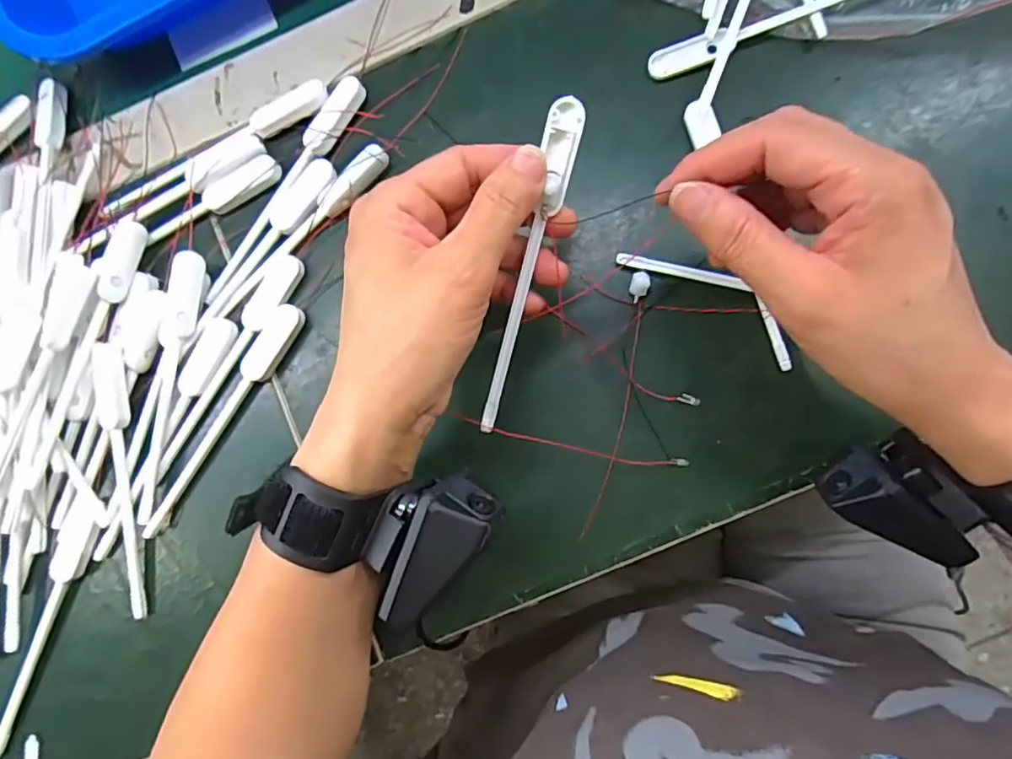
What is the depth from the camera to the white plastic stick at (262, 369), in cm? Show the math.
Opposite edges: (294, 306), (148, 538)
Real span across the view ≈ 14.7 cm
Span in pixels = √((294 - 148)² + (538 - 306)²) = 274 px
Focal length ≈ 590 px
Depth = focal length × real span / span in pixels = 590 × 14.7 / 274 = 31.7 cm
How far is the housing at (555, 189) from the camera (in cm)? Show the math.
Opposite edges: (572, 95), (488, 434)
Real span across the view ≈ 15.1 cm
Span in pixels = √((572 - 488)² + (434 - 95)²) = 349 px
Depth = focal length × real span / span in pixels = 590 × 15.1 / 349 = 25.5 cm
